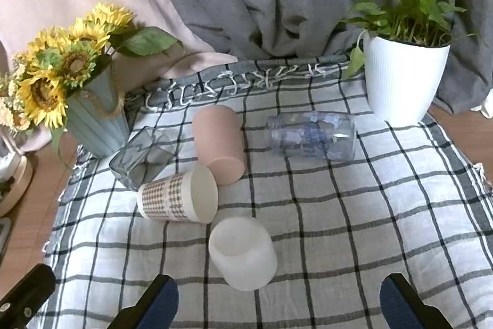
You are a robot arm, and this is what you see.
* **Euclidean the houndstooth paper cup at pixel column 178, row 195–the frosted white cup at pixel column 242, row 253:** 11.5cm
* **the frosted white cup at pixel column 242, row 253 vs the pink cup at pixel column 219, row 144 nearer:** the frosted white cup
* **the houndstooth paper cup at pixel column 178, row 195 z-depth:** 32.7cm
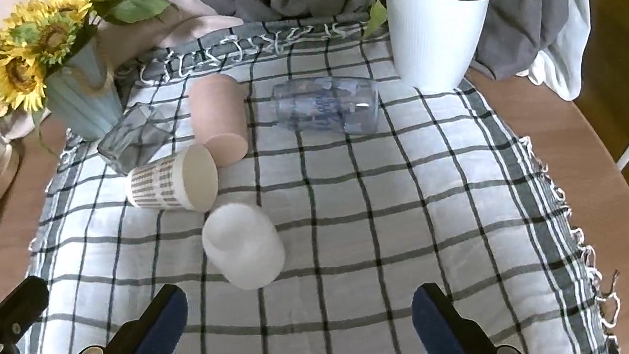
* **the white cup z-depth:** 25.5cm
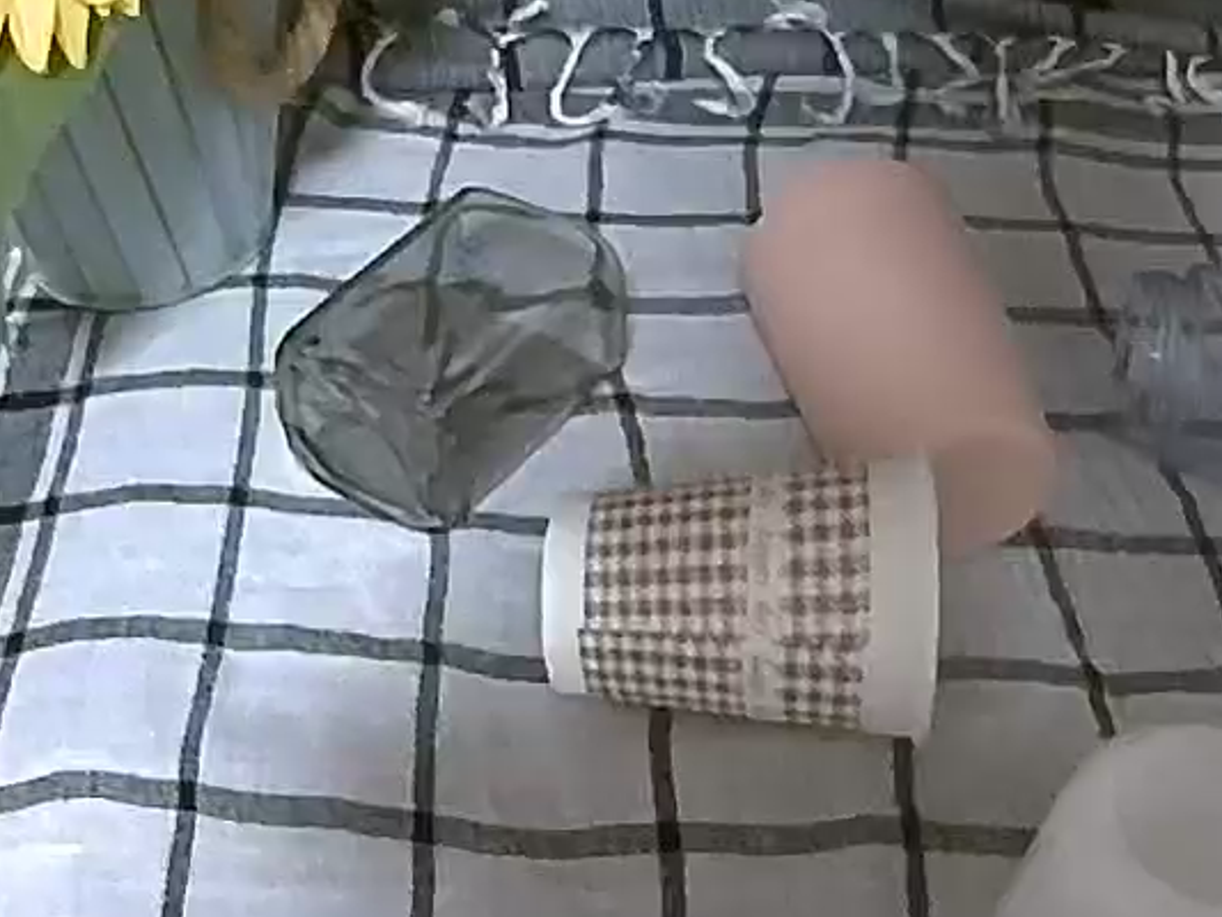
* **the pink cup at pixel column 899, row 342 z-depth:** 37.3cm
